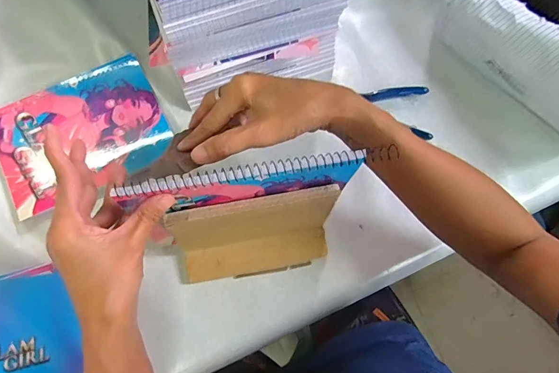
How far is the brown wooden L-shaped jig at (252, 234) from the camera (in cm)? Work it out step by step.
Opposite edges: (163, 225), (340, 193)
Physical size ≈ 18.0 cm
Size in the image = √((340 − 163)² + (225 − 193)²) = 180 px
Focal length ≈ 370 px
Distance from the camera = focal length × physical size / size in the image = 370 × 18.0 / 180 = 37.0 cm
